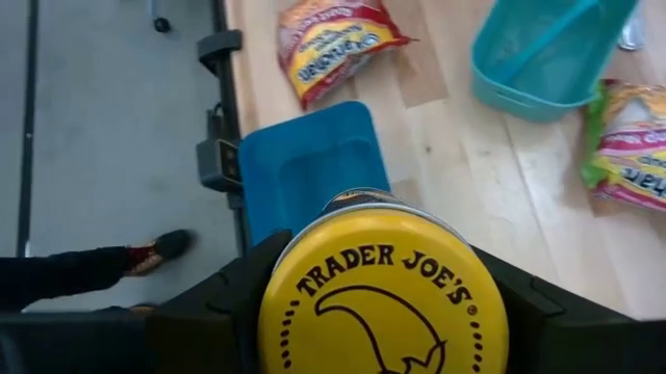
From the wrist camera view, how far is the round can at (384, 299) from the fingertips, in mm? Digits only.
46
